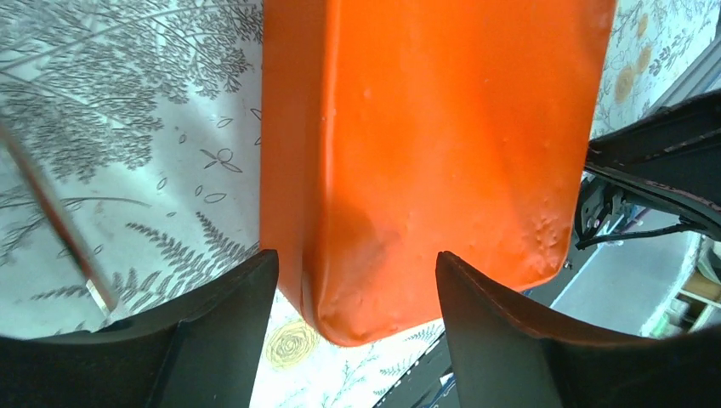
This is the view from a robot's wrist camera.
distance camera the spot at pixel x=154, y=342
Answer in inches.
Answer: 2.4 inches
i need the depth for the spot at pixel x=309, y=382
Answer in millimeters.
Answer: 246 millimeters
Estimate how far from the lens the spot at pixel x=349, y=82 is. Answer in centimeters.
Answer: 12.7 centimeters
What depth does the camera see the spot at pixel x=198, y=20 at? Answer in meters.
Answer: 0.150 meters
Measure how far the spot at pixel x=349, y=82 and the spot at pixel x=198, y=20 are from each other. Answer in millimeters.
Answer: 75 millimeters
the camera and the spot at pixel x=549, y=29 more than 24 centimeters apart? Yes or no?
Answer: no
